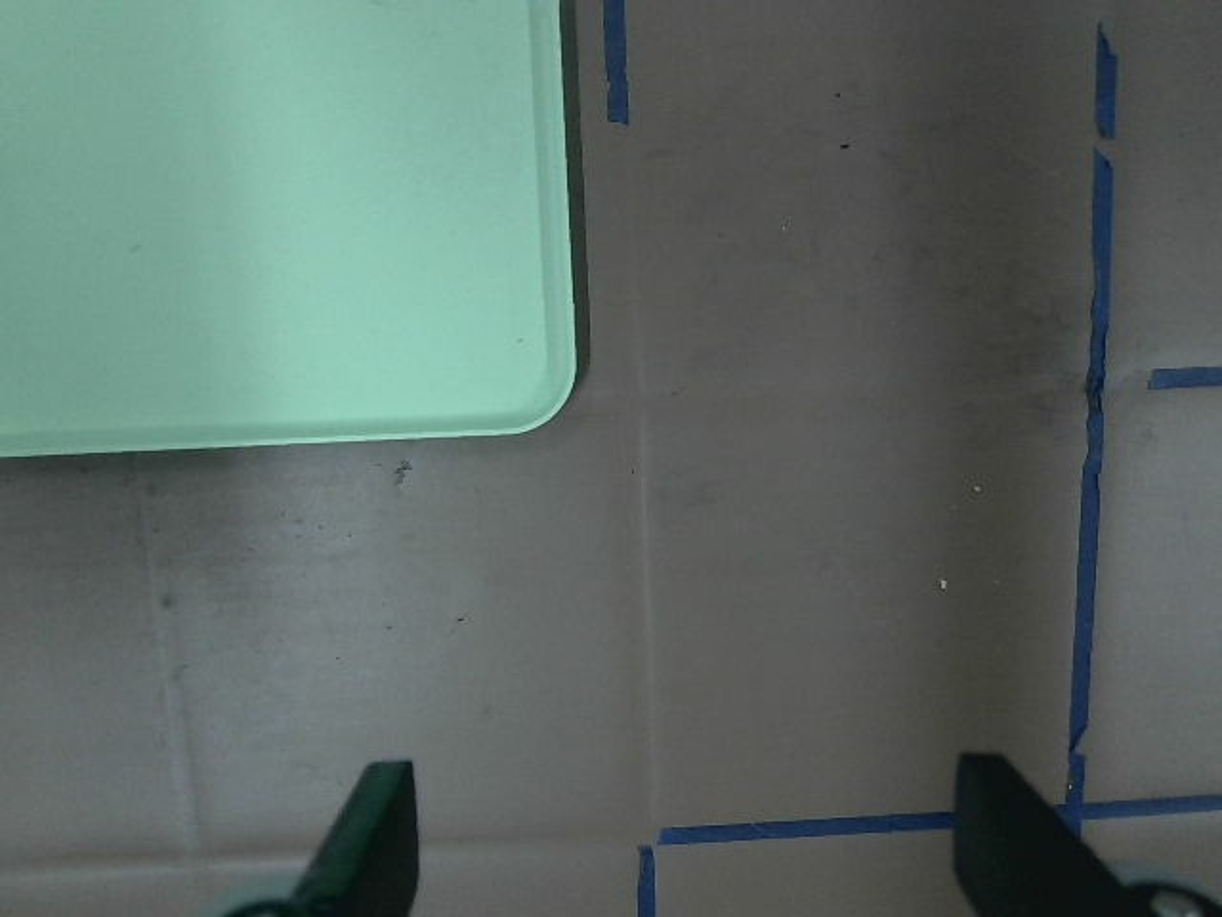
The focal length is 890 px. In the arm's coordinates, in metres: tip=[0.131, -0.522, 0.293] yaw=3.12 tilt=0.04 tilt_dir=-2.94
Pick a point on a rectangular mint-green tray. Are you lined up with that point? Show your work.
Rectangular mint-green tray: pixel (270, 213)
Where the gripper would land: (624, 519)
Error right in the picture ≈ -0.164 m
Error up in the picture ≈ 0.153 m
Picture right, in the arm's axes = (cos(yaw), sin(yaw)) = (cos(3.12), sin(3.12)) = (-1.000, 0.022)
Picture up, in the arm's axes = (-sin(yaw), cos(yaw)) = (-0.022, -1.000)
Move = error right × picture right + error up × picture up = -0.164 × (-1.000, 0.022) + 0.153 × (-0.022, -1.000) = (0.161, -0.157) m
Target = tip + move = (0.131, -0.522) + (0.161, -0.157) = (0.292, -0.679) m
Length of the move = √(0.161² + (-0.157)²) = 0.225 m
Lined up (within 0.02 m)? 0.225 ≥ 0.02, so no
